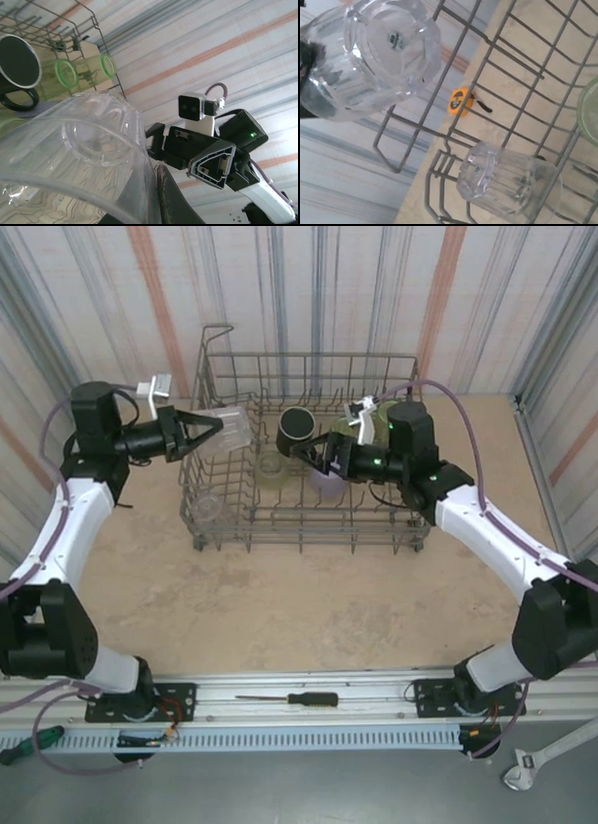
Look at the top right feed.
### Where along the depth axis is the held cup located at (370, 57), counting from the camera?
approx. 177 millimetres

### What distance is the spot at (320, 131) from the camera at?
approx. 678 millimetres

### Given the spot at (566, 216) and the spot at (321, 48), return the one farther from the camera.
the spot at (566, 216)

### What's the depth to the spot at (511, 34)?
approx. 634 millimetres

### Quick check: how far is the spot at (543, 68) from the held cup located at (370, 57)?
approx. 273 millimetres

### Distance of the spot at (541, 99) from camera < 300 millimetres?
nope

